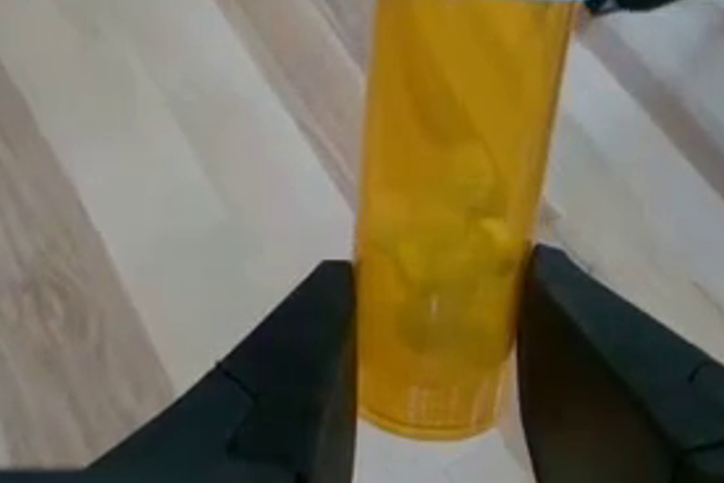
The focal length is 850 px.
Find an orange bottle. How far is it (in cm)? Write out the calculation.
Pixel: (460, 185)
Edge pixels: (363, 156), (537, 195)
Size in the image = √((537 − 363)² + (195 − 156)²) = 178 px
True size ≈ 2.1 cm
Depth = focal length × true size / size in the image = 850 × 2.1 / 178 = 10.0 cm
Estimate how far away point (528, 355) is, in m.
0.096
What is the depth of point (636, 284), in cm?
34.1
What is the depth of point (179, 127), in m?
0.309
